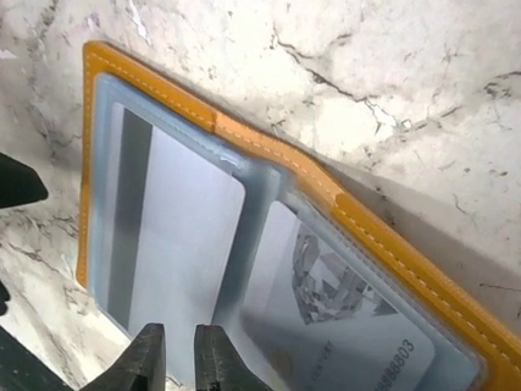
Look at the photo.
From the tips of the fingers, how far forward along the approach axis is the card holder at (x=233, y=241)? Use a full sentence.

Along the gripper's pointing direction, the card holder at (x=233, y=241) lies ahead of the fingertips by 0.017 metres.

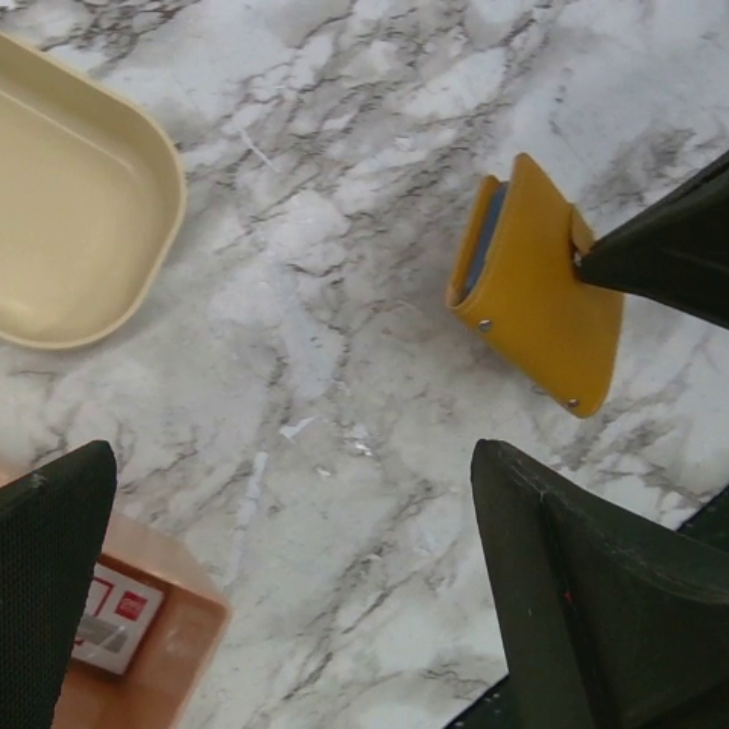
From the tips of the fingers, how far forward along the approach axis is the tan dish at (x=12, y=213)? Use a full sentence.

Along the gripper's pointing direction, the tan dish at (x=12, y=213) lies ahead of the fingertips by 0.144 metres.

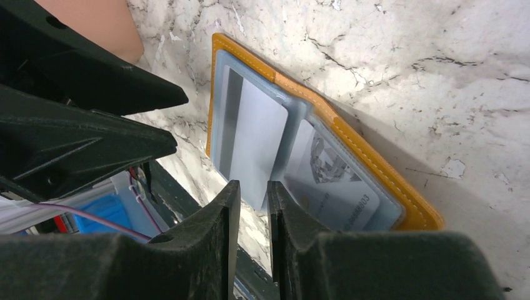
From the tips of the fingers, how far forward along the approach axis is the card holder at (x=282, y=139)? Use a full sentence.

Along the gripper's pointing direction, the card holder at (x=282, y=139) lies ahead of the fingertips by 0.017 metres.

